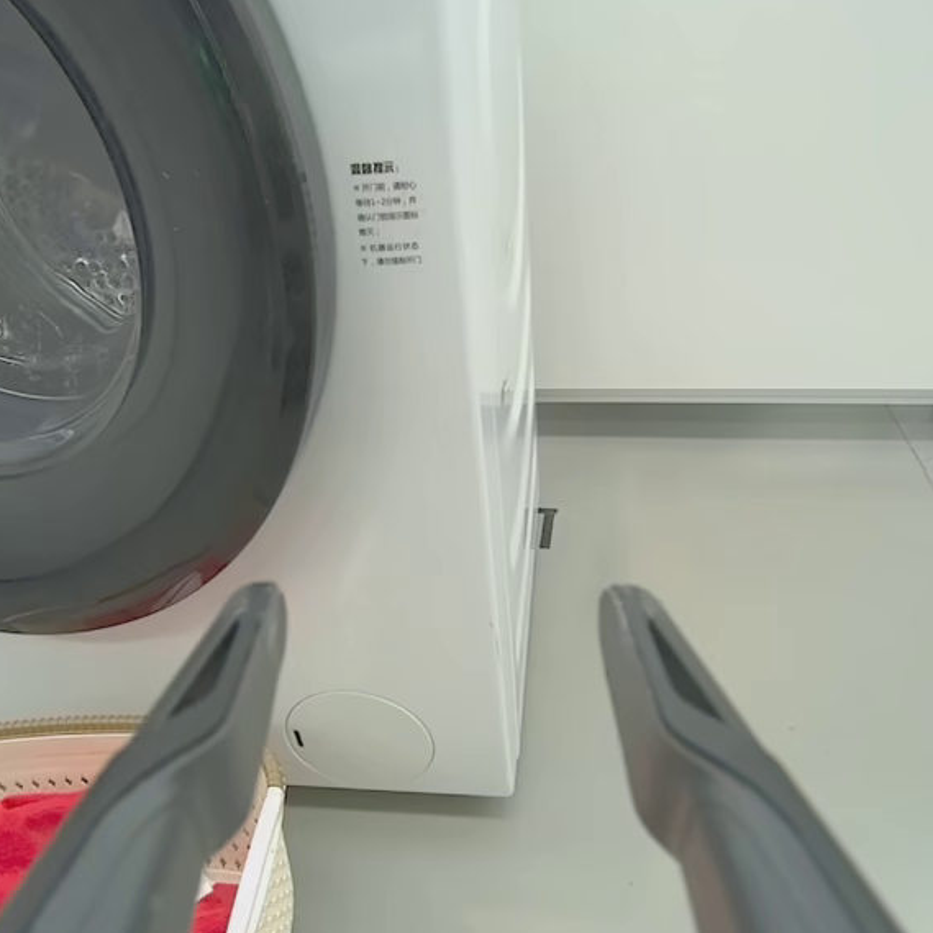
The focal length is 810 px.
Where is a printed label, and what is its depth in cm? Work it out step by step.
Pixel: (384, 189)
Opposite edges: (382, 159), (393, 268)
Apparent span = √((393 - 382)² + (268 - 159)²) = 110 px
True span ≈ 4.1 cm
Distance = focal length × true span / apparent span = 810 × 4.1 / 110 = 30.2 cm
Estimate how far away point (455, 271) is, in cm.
32.8
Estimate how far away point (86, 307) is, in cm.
40.0
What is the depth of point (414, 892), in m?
0.500
